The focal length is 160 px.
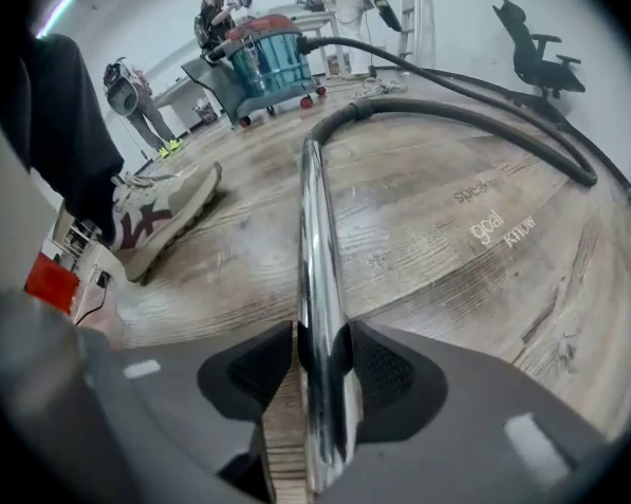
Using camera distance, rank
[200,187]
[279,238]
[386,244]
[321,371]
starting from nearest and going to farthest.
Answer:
[321,371] < [386,244] < [279,238] < [200,187]

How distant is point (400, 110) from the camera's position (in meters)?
0.27

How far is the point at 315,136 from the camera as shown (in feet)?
0.83

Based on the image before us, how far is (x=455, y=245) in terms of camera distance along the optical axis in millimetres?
121

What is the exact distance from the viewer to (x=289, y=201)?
0.672ft

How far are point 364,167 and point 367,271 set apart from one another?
0.16 meters

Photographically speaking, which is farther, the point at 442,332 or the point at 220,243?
the point at 220,243

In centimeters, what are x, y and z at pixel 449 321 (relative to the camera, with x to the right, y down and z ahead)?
(10.2, 5.5, 9.5)

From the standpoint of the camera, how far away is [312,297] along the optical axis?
11.0cm

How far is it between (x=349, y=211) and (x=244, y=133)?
0.60 metres

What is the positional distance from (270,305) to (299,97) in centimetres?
103.1

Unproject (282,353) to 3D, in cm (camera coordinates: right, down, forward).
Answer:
(-2.0, 6.2, 8.8)

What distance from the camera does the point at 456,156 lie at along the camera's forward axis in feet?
0.59

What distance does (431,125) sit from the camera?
0.25 metres

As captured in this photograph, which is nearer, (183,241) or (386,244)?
(386,244)

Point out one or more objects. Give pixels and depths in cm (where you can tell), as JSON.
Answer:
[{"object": "vacuum cleaner", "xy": [268, 60]}, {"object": "wooden floor", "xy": [461, 288], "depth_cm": 10.3}, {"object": "black hose", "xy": [461, 112]}]

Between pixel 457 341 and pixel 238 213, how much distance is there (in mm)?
284

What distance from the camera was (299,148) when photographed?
0.29 m
